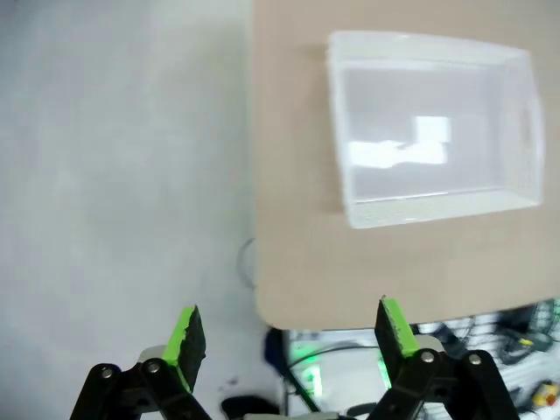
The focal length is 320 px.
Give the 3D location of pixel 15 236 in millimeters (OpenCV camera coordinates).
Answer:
(-1486, 124, 1332)

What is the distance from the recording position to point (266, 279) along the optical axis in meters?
0.42

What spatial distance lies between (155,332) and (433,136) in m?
1.53

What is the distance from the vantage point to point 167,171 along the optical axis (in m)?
1.27

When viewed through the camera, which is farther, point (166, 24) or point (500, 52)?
point (166, 24)

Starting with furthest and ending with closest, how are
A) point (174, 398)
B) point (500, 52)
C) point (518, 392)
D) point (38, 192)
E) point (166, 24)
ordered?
point (38, 192) → point (166, 24) → point (518, 392) → point (500, 52) → point (174, 398)

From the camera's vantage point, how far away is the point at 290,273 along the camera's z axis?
0.42 m

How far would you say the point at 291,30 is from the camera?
13.85 inches

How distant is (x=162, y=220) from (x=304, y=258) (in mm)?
1056

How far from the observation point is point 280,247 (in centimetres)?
41.4

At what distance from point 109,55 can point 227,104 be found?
0.61 meters

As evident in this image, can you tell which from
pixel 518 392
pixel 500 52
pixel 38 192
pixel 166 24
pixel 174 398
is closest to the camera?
pixel 174 398

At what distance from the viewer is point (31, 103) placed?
1177 millimetres

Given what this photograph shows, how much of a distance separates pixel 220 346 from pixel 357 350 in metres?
1.07

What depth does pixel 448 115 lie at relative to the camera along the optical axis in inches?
14.84

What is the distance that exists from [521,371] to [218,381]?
1.45m

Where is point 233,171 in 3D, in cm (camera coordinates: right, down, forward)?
(-19.0, -17.7, 127.6)

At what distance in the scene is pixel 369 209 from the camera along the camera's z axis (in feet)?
1.22

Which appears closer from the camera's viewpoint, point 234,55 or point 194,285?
point 234,55

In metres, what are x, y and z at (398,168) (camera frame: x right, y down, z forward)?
(0.155, -0.060, 0.392)

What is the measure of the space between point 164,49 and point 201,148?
46.9 centimetres

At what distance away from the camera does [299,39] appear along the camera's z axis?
35.5cm

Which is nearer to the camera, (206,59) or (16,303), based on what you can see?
(206,59)
